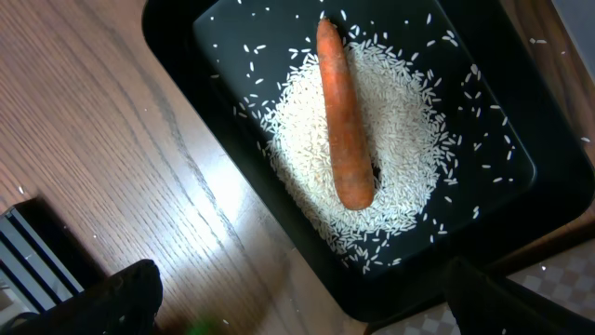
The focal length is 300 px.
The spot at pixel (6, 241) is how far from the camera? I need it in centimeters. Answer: 26.3 centimeters
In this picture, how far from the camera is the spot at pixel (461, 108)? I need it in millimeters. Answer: 220 millimeters
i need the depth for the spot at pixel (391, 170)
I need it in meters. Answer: 0.233 meters
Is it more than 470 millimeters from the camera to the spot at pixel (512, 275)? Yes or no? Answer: No
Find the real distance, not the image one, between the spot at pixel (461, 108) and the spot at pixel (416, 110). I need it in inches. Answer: 1.3 inches
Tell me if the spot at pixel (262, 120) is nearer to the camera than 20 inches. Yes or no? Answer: Yes
